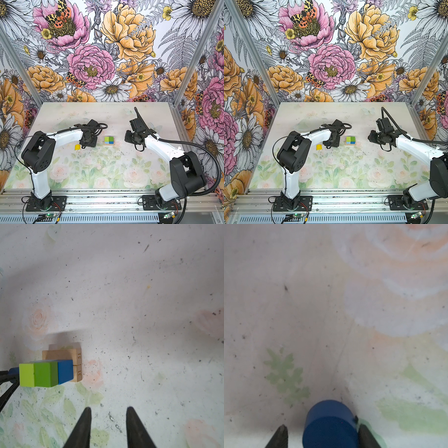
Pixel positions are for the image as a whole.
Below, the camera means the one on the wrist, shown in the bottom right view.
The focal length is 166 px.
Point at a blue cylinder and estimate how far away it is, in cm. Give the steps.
Location: (330, 437)
Edge pixels: (303, 433), (357, 433)
Span in the image = 357 - 303 = 54 px
True span ≈ 2.8 cm
Depth = focal length · true span / span in the image = 166 · 2.8 / 54 = 8.6 cm
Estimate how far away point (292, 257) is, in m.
0.085
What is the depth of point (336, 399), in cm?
9.8
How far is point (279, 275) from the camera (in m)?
0.087
